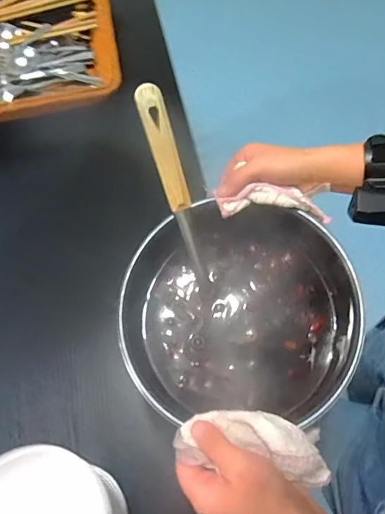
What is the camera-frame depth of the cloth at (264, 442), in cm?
34.9
